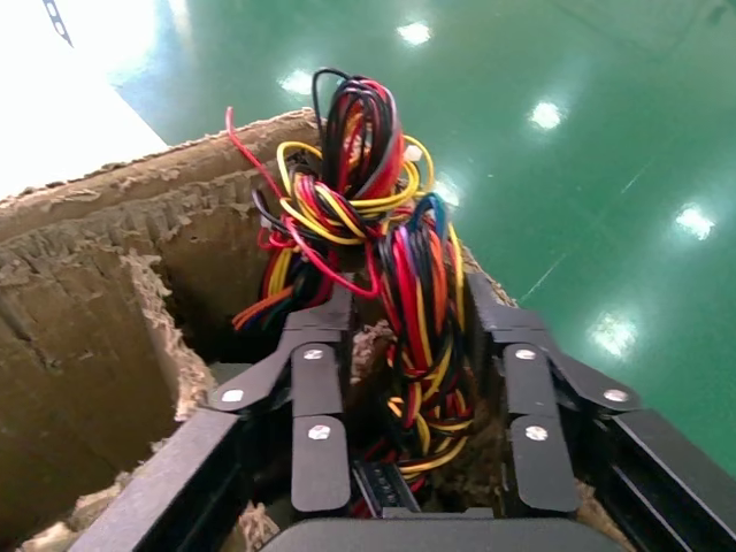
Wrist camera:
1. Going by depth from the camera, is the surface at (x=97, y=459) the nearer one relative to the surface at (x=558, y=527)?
no
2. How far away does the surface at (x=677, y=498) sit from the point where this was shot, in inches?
3.1
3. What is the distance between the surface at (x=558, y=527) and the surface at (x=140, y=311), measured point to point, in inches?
8.5
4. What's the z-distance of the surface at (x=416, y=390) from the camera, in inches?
6.4
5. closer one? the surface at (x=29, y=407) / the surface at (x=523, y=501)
surface at (x=523, y=501)
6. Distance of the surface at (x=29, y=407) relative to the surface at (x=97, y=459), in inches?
3.3
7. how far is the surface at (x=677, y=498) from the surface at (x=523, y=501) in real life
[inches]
1.1
